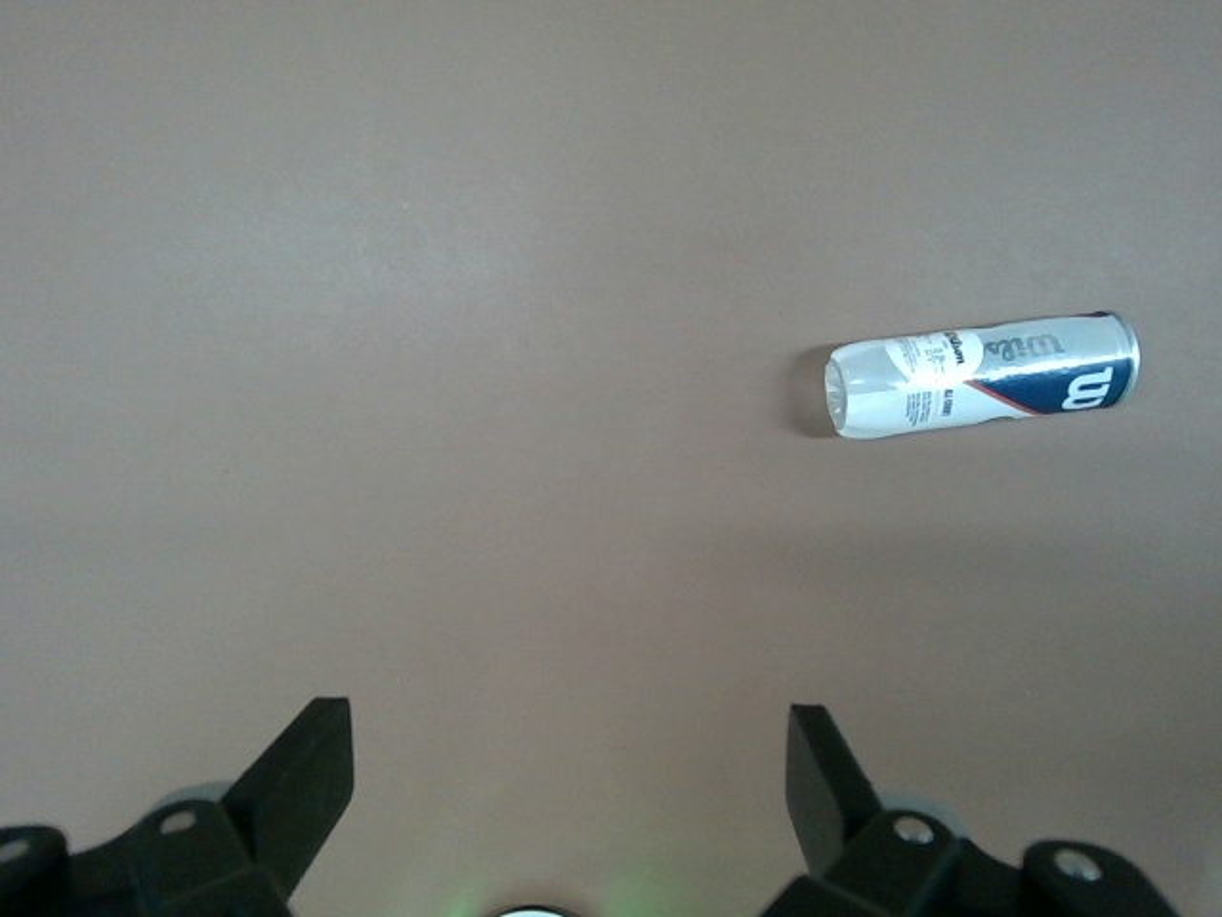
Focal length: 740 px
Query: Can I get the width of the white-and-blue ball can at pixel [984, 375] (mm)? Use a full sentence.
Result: Edge to edge, the white-and-blue ball can at pixel [984, 375] spans 67 mm.
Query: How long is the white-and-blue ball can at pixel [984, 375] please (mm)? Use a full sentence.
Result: Based on the photo, the length of the white-and-blue ball can at pixel [984, 375] is estimated at 222 mm.
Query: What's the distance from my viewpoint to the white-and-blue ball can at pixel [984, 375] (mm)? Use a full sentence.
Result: The range from the camera to the white-and-blue ball can at pixel [984, 375] is 538 mm.
